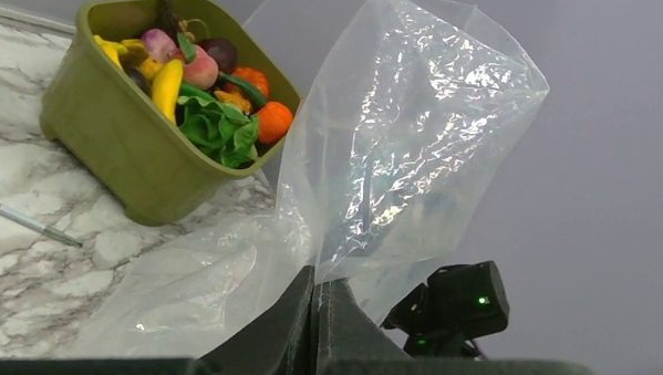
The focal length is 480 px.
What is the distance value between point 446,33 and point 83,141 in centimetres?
55.9

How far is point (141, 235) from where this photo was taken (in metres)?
0.65

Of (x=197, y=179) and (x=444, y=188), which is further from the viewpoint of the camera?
(x=197, y=179)

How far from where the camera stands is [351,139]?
0.527ft

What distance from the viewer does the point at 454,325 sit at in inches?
18.96

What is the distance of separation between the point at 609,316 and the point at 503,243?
0.19 metres

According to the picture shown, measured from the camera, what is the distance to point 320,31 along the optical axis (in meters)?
0.96

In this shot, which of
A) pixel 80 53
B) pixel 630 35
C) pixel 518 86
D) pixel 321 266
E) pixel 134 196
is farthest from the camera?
pixel 630 35

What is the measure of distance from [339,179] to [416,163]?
0.03 meters

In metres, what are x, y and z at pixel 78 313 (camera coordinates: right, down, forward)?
(-0.277, 0.138, 0.519)

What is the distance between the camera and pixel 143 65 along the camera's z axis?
2.259 ft

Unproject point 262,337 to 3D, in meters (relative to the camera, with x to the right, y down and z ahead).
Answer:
(-0.013, 0.028, 0.087)

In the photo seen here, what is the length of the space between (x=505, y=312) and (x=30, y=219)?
0.52 metres

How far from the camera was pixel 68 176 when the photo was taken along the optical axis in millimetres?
617

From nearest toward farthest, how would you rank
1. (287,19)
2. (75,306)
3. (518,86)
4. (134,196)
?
(518,86)
(75,306)
(134,196)
(287,19)

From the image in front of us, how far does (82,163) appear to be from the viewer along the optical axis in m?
0.65

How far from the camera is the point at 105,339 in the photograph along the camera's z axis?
0.50 metres

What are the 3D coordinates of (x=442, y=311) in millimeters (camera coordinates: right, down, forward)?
(114, 128, 483)

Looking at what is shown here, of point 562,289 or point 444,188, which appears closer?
point 444,188

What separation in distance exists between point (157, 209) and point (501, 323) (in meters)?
0.45

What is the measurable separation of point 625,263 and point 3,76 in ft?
2.99

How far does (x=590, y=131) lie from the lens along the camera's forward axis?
0.73 metres

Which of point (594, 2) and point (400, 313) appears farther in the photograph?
point (594, 2)
